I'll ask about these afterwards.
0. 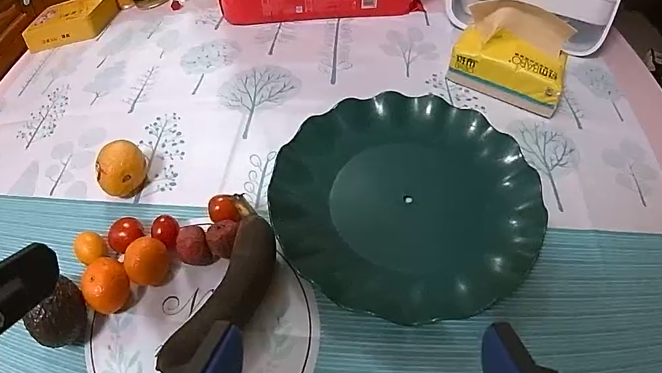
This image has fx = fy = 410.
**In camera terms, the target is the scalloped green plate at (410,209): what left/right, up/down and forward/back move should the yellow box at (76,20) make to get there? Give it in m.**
right: 0.513 m, down: 0.321 m, back: 0.151 m

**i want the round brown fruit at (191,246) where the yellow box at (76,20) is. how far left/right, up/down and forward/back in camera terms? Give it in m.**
left: 0.341 m, up: 0.350 m, forward: 0.198 m

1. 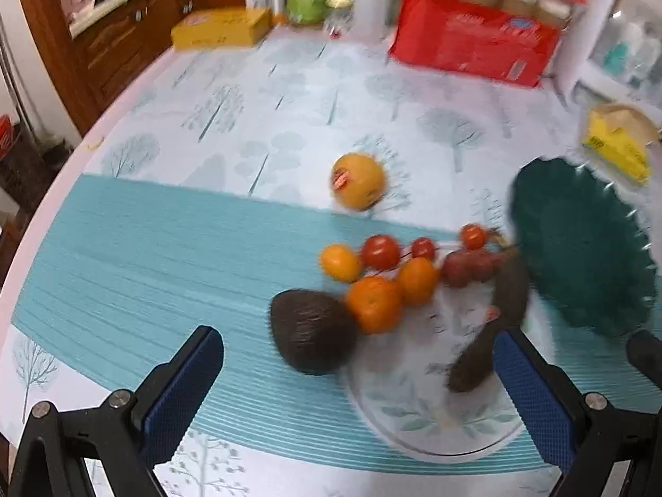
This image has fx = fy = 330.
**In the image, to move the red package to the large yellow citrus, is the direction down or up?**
down

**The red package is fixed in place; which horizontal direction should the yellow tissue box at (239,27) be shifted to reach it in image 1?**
right

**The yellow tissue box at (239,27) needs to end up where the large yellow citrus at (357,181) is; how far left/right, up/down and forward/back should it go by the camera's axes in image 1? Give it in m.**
right: 0.202 m, down: 0.315 m, back: 0.171 m

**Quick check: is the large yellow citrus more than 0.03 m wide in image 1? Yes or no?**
yes

